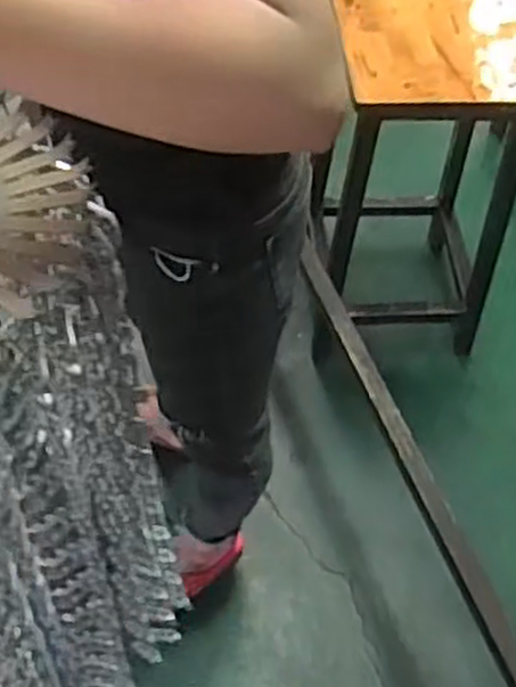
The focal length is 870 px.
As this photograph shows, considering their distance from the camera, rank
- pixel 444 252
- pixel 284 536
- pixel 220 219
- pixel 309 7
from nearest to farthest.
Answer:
pixel 309 7 → pixel 220 219 → pixel 284 536 → pixel 444 252

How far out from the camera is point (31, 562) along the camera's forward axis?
0.66 meters

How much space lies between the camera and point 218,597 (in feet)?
4.71

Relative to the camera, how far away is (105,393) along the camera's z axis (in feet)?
1.88

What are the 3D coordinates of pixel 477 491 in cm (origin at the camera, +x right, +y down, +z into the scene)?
(38.8, 26.0, 153.8)

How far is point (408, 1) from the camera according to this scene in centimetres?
132.2

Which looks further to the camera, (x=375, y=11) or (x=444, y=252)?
(x=444, y=252)

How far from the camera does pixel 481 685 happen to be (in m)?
1.34

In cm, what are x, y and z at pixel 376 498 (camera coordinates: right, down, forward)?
(20.8, 26.9, 153.4)

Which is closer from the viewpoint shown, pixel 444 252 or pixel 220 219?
pixel 220 219

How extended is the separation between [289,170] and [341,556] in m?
0.86

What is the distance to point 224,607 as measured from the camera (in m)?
1.42

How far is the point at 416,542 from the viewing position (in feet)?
4.87

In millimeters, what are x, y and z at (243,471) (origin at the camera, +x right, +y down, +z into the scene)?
(-18, 162, 1130)

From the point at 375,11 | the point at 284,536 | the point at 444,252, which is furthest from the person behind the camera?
the point at 444,252

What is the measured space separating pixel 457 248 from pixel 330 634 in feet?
2.62

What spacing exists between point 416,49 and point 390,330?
740mm

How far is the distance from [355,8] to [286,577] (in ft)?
3.00

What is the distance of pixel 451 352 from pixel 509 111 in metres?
0.63

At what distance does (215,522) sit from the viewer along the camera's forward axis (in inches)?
51.96

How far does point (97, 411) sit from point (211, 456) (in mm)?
532

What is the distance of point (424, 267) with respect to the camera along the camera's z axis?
1.86m

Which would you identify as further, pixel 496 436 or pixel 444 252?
pixel 444 252
